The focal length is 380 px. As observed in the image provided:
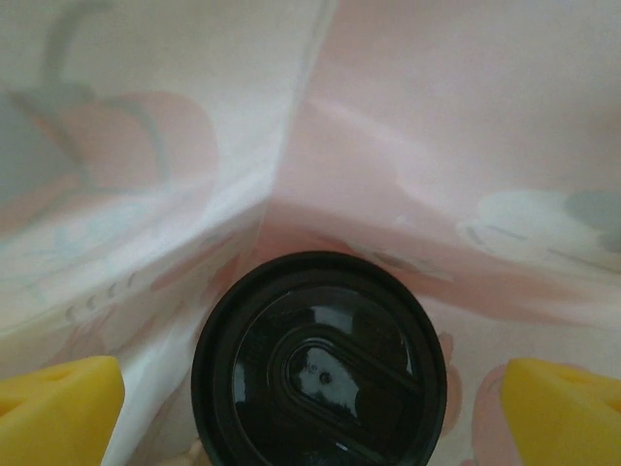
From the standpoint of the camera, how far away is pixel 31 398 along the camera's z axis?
69 mm

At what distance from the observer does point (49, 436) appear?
6.9 centimetres

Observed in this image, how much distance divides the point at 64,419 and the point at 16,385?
0.012 m

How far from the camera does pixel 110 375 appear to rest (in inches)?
3.53

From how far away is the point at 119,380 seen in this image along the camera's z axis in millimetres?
92

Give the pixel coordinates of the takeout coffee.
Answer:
(320, 363)

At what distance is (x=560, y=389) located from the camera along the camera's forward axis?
7.3 centimetres

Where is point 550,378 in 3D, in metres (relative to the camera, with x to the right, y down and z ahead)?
(0.050, 0.029, 0.077)

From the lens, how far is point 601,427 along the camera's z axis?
0.064 m

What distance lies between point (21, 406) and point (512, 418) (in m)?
0.103

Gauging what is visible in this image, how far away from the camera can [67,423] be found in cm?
7.4

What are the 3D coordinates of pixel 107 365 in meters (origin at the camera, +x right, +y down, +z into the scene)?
(-0.047, 0.031, 0.089)

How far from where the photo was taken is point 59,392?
0.072 meters
